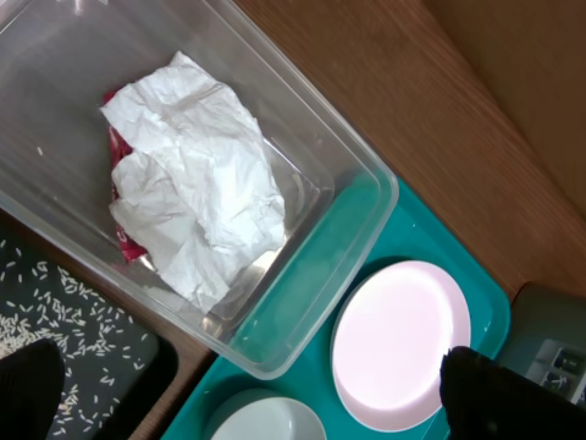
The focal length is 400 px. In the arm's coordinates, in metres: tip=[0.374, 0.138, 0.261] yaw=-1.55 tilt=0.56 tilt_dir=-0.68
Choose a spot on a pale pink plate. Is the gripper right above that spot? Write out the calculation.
Pale pink plate: pixel (403, 322)
Spot straight below the gripper: (145, 254)
Gap right in the picture ~ 0.285 m
Gap up in the picture ~ -0.091 m
Picture right, in the arm's axes = (cos(yaw), sin(yaw)) = (cos(-1.55), sin(-1.55)) = (0.021, -1.000)
Picture up, in the arm's axes = (-sin(yaw), cos(yaw)) = (1.000, 0.021)
Move = gap right * picture right + gap up * picture up = 0.285 * (0.021, -1.000) + (-0.091) * (1.000, 0.021) = (-0.085, -0.287) m
Target = tip + move = (0.374, 0.138) + (-0.085, -0.287) = (0.289, -0.149) m
Distance to move = sqrt((-0.085)**2 + (-0.287)**2) = 0.299 m
Lined up (within 0.02 m)? 0.299 >= 0.02, so no
